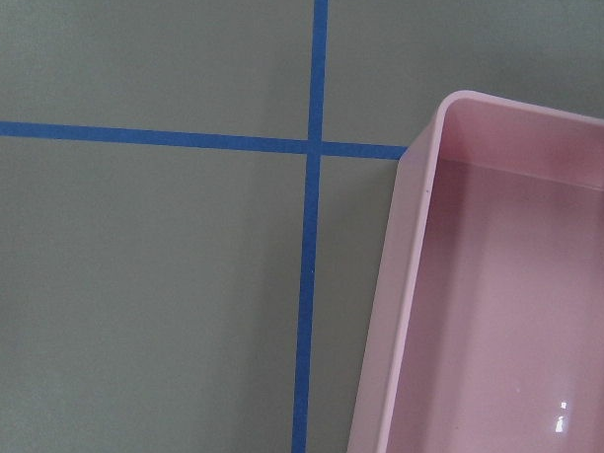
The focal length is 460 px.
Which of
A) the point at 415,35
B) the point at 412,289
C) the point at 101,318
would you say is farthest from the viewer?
the point at 415,35

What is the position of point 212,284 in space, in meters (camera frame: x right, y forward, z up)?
(-0.062, 0.321, -0.041)

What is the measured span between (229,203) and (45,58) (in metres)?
0.163

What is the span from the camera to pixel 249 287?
32.2 centimetres

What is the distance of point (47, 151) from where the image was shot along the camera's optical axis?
31.7 cm

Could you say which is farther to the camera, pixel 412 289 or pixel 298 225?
pixel 298 225

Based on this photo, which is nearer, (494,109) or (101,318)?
(494,109)

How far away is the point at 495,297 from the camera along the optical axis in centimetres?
33.1

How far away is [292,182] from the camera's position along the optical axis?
327 mm

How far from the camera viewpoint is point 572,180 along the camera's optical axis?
33.2 centimetres

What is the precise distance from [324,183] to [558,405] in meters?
0.233

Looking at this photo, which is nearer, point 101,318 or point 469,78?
point 101,318

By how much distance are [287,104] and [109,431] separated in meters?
0.259

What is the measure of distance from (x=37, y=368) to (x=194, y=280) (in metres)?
0.121

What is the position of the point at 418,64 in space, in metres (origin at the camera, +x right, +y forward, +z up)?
(0.085, 0.336, 0.118)

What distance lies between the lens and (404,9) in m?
0.337

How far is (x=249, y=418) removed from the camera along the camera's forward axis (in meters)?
0.319

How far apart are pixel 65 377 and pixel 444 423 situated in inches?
10.44

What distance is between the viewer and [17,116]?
317 mm

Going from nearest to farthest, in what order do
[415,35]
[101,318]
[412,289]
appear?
1. [412,289]
2. [101,318]
3. [415,35]

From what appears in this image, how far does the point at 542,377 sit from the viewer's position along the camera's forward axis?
1.087ft

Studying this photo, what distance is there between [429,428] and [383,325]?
4.32 inches

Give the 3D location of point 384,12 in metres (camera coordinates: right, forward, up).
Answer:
(0.060, 0.336, 0.157)
